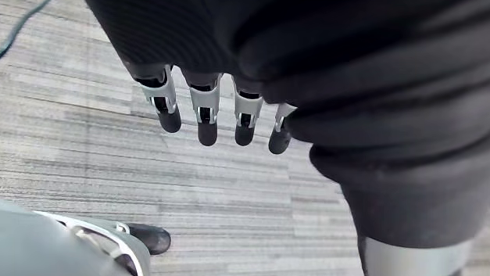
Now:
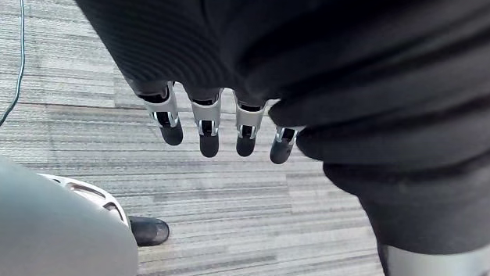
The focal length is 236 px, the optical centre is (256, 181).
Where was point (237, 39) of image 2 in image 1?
on the gripper
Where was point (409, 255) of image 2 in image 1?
on the gripper
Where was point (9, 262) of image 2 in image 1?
out of view
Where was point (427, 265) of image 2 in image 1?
on the gripper
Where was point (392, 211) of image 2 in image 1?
on the gripper
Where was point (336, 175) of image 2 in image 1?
on the gripper
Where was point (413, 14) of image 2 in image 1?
on the gripper
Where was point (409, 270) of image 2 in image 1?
on the gripper
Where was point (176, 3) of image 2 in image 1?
on the gripper
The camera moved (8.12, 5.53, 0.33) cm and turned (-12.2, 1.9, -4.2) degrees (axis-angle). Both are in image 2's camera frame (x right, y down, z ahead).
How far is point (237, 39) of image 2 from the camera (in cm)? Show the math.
In image 1: it moves with the camera, so can't triangulate
Depth ≈ 6.1 cm
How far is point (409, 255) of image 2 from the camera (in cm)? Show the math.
In image 1: it moves with the camera, so can't triangulate
Depth ≈ 7.4 cm
